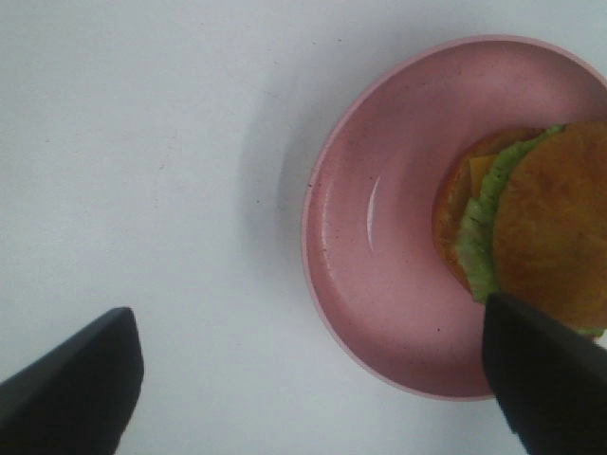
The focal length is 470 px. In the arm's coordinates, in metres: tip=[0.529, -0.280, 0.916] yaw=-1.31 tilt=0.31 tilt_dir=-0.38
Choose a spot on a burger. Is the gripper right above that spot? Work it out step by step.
Burger: pixel (541, 218)
Where the gripper would land: (249, 238)
Gap right in the picture ≈ 0.117 m
Gap up in the picture ≈ 0.019 m
Picture right, in the arm's axes = (cos(yaw), sin(yaw)) = (cos(-1.31), sin(-1.31)) = (0.258, -0.966)
Picture up, in the arm's axes = (-sin(yaw), cos(yaw)) = (0.966, 0.258)
Move = gap right × picture right + gap up × picture up = 0.117 × (0.258, -0.966) + 0.019 × (0.966, 0.258) = (0.049, -0.108) m
Goal = tip + move = (0.529, -0.280) + (0.049, -0.108) = (0.578, -0.388) m
Distance to move = √(0.049² + (-0.108)²) = 0.119 m
Lined up (within 0.02 m)? 0.119 ≥ 0.02, so no
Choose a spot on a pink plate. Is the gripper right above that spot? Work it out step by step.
Pink plate: pixel (379, 266)
Where the gripper would land: (249, 238)
Gap right in the picture ≈ 0.072 m
Gap up in the picture ≈ -0.017 m
Picture right, in the arm's axes = (cos(yaw), sin(yaw)) = (cos(-1.31), sin(-1.31)) = (0.258, -0.966)
Picture up, in the arm's axes = (-sin(yaw), cos(yaw)) = (0.966, 0.258)
Move = gap right × picture right + gap up × picture up = 0.072 × (0.258, -0.966) + (-0.017) × (0.966, 0.258) = (0.002, -0.074) m
Goal = tip + move = (0.529, -0.280) + (0.002, -0.074) = (0.531, -0.354) m
Distance to move = √(0.002² + (-0.074)²) = 0.074 m
Lined up (within 0.02 m)? 0.074 ≥ 0.02, so no
